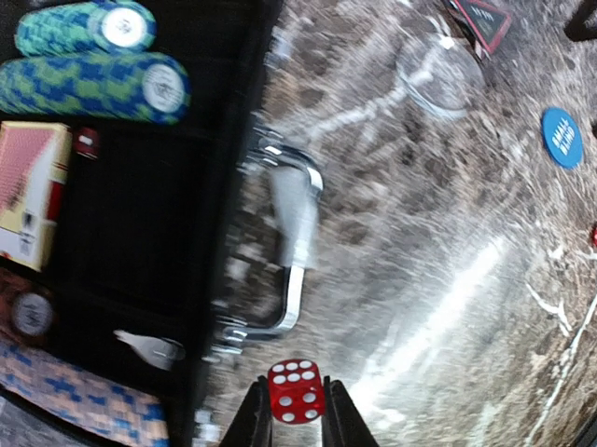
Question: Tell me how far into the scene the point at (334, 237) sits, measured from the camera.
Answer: 17.7 centimetres

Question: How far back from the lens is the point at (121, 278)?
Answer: 16.8 centimetres

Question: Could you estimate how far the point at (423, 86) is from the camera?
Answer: 17.8 centimetres

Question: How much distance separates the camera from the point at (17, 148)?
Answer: 15.2 centimetres

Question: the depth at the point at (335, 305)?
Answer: 17.5 centimetres

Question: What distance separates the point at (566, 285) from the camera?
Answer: 17.4 centimetres

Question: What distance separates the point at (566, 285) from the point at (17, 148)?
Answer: 39.7 centimetres

